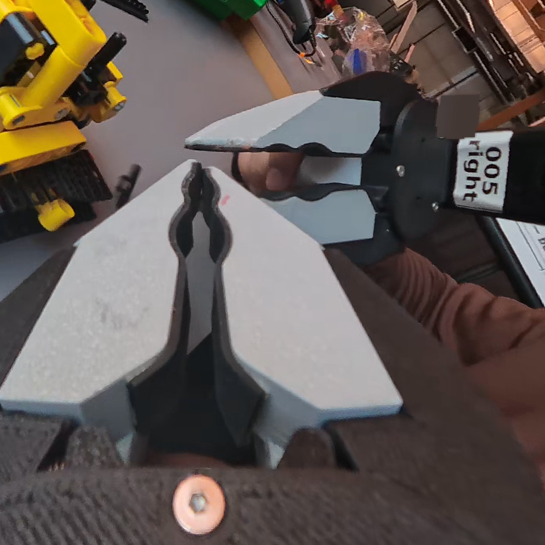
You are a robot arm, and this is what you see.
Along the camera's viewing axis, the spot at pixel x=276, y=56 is 0.564 meters out.
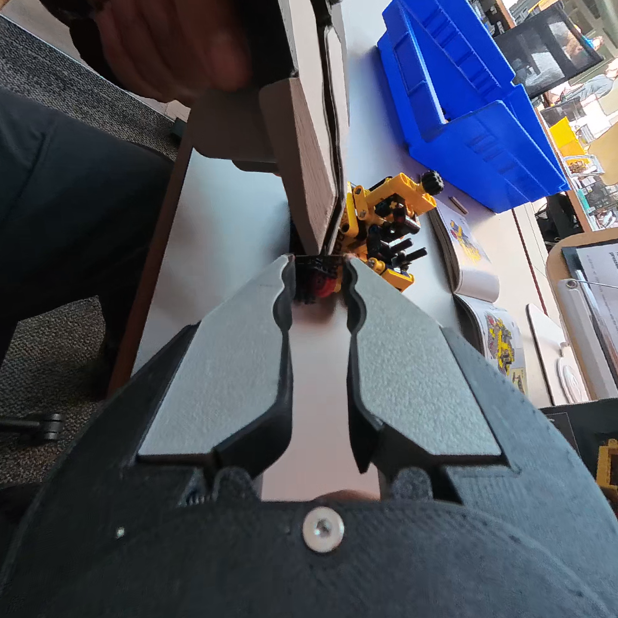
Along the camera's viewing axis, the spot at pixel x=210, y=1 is 0.112 meters out.
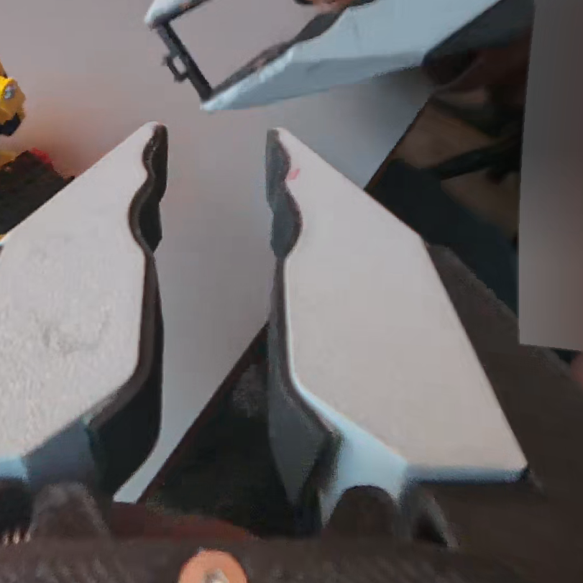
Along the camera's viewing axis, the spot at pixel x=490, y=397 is 0.078 meters out.
